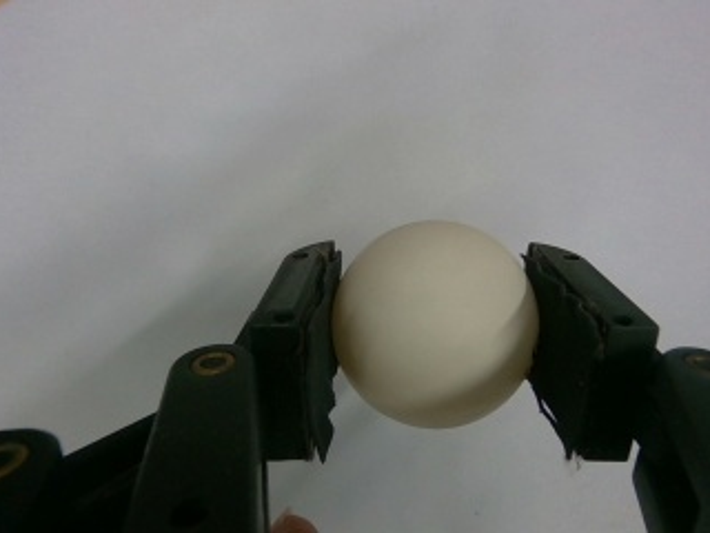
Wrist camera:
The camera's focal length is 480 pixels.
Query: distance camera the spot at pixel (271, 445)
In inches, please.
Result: approx. 3.2 inches
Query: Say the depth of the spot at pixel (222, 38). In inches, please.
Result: approx. 7.3 inches
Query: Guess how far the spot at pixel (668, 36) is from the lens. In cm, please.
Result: approx. 19.5 centimeters
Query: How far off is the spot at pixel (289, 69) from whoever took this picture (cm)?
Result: approx. 18.3 centimeters
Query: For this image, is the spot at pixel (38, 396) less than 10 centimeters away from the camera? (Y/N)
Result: N
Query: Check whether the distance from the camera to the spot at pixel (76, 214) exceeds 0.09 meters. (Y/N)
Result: Y
